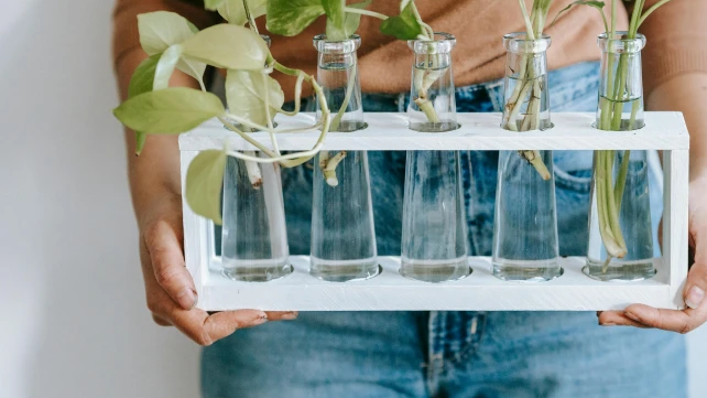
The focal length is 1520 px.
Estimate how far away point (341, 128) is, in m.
0.882
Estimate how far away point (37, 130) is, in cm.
117.5
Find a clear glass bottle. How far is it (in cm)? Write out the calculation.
Pixel: (525, 172)
Endpoints: (525, 35), (525, 280)
Size in pixels = 280 - 35 = 245 px
Physical size: about 14.4 cm
Depth = focal length * physical size / size in pixels = 1520 * 14.4 / 245 = 89.3 cm
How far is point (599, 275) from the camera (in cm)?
90.6
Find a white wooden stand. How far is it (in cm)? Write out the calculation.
Pixel: (479, 280)
Endpoints: (188, 240), (686, 210)
Size in pixels = sqrt((686 - 188)^2 + (240 - 210)^2) = 499 px
Physical size: about 29.3 cm
Depth = focal length * physical size / size in pixels = 1520 * 29.3 / 499 = 89.3 cm
